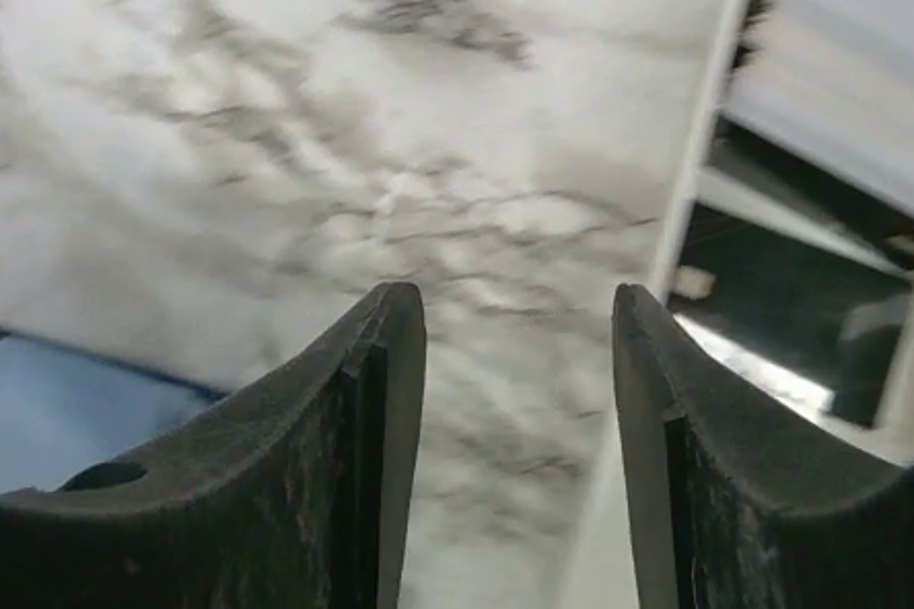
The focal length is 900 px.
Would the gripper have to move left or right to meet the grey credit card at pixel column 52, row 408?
I'm going with left.
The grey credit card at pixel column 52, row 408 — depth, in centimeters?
It's roughly 29.6 cm from the lens.
